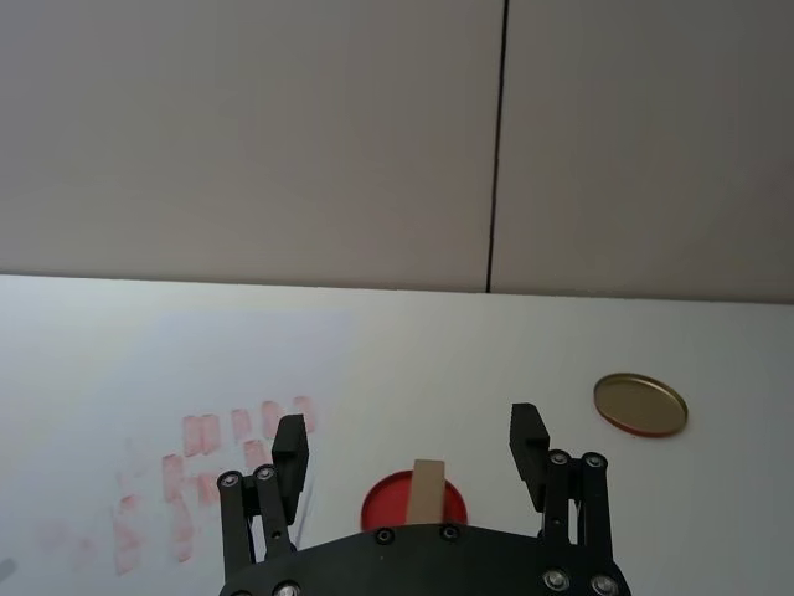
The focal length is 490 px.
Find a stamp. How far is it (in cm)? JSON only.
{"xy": [428, 488], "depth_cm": 28.3}
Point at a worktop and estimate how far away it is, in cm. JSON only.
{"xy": [558, 349], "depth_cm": 45.3}
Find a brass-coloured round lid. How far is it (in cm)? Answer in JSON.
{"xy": [639, 402], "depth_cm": 39.1}
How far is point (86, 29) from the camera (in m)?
0.44
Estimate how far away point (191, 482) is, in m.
0.34
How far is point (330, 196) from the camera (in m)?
0.50
